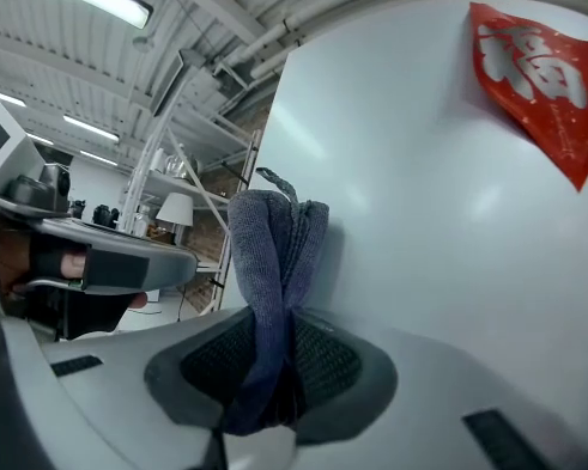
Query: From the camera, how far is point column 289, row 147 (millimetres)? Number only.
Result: 165
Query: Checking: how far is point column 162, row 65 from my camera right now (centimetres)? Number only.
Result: 121.1
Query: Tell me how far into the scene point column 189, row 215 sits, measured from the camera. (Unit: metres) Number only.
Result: 0.922
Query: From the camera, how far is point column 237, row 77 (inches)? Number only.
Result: 44.5
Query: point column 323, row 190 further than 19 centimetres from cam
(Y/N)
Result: N
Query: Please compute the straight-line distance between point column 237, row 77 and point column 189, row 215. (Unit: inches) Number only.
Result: 48.0
